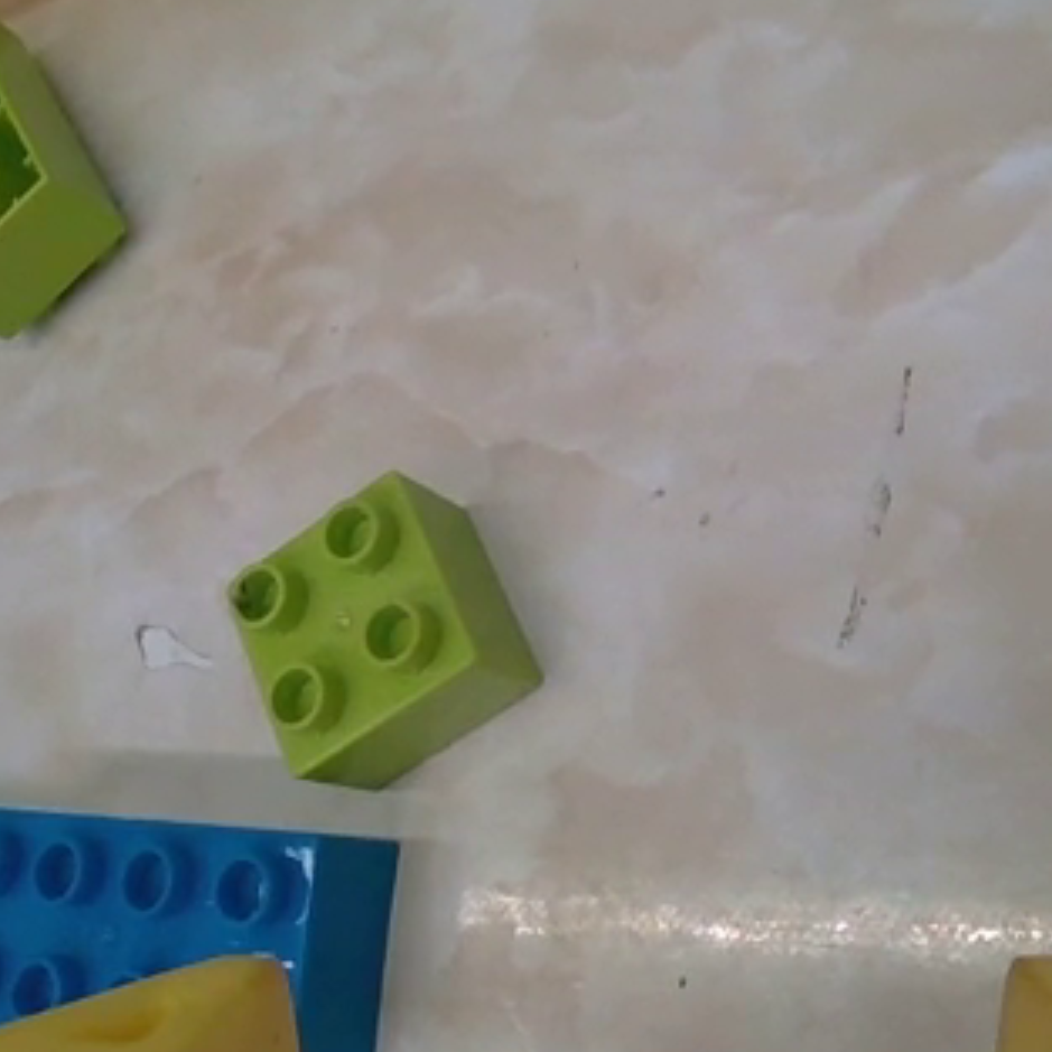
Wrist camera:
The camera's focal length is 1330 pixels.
1. Tell me the width of the green brick at pixel column 381, row 630 in the real world. Give it in mm.
around 35 millimeters
2. Next, the distance between the blue building block at pixel column 75, row 905 and the green brick at pixel column 381, row 630. Give it in mm.
around 59 millimeters
